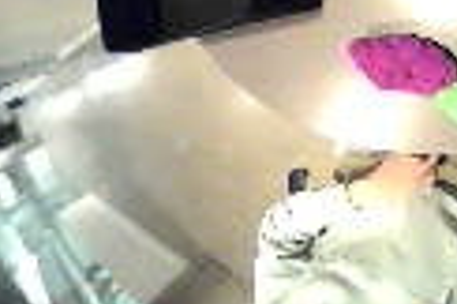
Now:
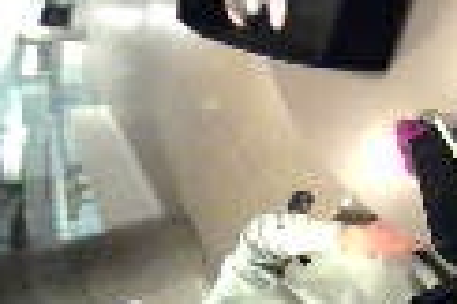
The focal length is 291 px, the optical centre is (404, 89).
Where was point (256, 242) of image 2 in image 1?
[274, 236]
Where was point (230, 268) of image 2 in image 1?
[262, 273]
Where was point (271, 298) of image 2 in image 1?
[310, 284]
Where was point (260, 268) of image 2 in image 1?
[288, 259]
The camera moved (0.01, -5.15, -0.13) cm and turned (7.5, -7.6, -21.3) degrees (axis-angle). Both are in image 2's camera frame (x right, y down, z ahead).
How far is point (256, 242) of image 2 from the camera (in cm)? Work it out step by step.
Match in image 1: (274, 236)
Lens distortion: too large to triangulate
Estimated depth: about 52.8 cm
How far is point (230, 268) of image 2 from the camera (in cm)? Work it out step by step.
Match in image 1: (262, 273)
Lens distortion: too large to triangulate
Estimated depth: about 49.1 cm
